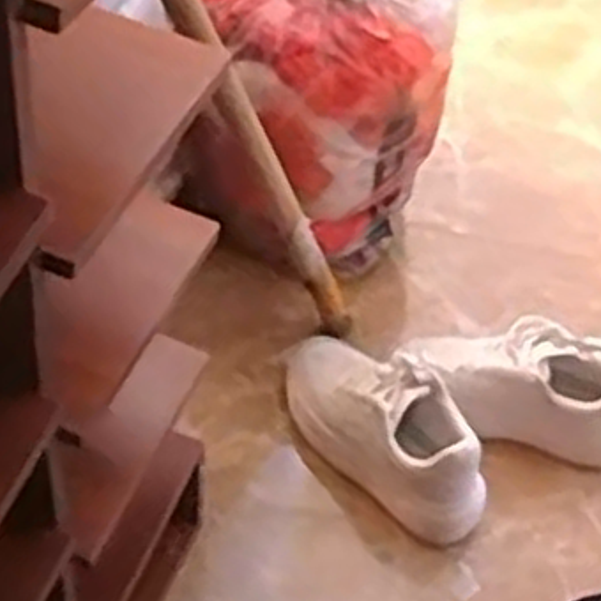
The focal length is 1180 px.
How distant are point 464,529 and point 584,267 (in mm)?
369

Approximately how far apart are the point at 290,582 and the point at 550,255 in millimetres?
478

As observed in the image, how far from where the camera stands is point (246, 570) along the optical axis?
3.412ft

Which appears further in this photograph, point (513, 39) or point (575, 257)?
point (513, 39)

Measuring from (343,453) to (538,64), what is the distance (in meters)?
0.77

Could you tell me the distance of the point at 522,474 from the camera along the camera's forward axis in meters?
1.10

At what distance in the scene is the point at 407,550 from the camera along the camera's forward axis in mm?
1031

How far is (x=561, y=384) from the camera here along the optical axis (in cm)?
106.1

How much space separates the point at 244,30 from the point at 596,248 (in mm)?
481

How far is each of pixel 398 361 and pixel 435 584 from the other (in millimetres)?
193

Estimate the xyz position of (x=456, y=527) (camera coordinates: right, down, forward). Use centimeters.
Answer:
(13.6, 19.9, 103.8)

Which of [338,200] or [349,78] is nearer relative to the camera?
[349,78]

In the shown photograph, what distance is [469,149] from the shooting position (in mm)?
1445

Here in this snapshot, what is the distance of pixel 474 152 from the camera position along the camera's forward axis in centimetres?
143.7

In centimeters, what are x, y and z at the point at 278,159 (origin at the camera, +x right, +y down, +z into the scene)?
(-2.1, -12.7, 107.2)

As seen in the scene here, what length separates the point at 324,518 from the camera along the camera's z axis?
3.496 ft

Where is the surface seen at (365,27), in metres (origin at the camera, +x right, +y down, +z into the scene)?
(0.056, -0.240, 1.050)

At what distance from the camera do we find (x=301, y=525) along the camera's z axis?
1.06 m

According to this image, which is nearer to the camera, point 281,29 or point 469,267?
point 281,29

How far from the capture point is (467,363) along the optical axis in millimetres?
1088

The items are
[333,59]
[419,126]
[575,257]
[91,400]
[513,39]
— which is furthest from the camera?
[513,39]

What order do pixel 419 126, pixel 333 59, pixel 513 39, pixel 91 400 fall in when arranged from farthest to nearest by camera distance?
pixel 513 39 → pixel 419 126 → pixel 333 59 → pixel 91 400

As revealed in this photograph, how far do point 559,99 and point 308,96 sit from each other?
1.987 feet
